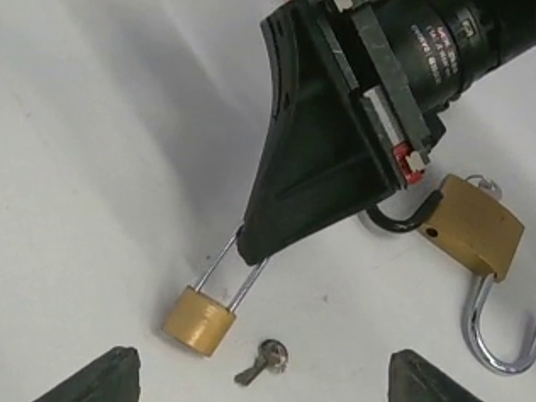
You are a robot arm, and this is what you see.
Determine whether the padlock @ x=470, y=224 is narrower than 30 millimetres. Answer yes or no.
Answer: No.
From this vantage point, how far off is the padlock @ x=470, y=224?
Answer: About 439 millimetres.
Depth to the small key @ x=270, y=360, please.
Answer: About 355 millimetres.
